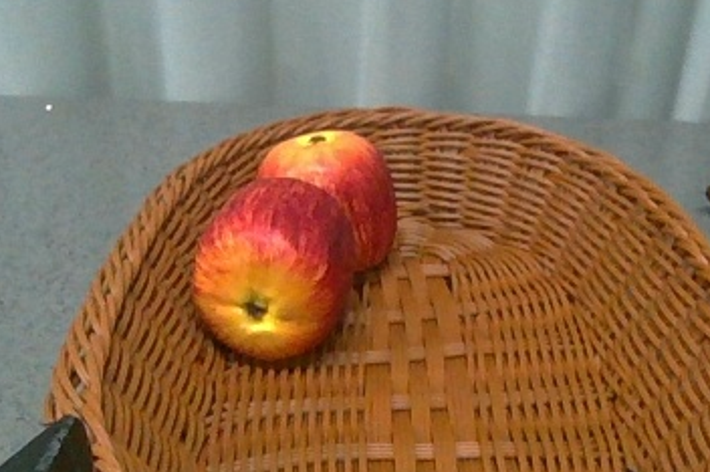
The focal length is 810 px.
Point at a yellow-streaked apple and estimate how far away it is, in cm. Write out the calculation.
Location: (277, 247)
Endpoints: (252, 355), (296, 181)
Size in the image = √((296 − 252)² + (355 − 181)²) = 179 px
Actual size ≈ 7.4 cm
Distance = focal length × actual size / size in the image = 810 × 7.4 / 179 = 33.5 cm
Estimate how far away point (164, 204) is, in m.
0.35
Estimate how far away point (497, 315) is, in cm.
37.3
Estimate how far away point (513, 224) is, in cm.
42.8
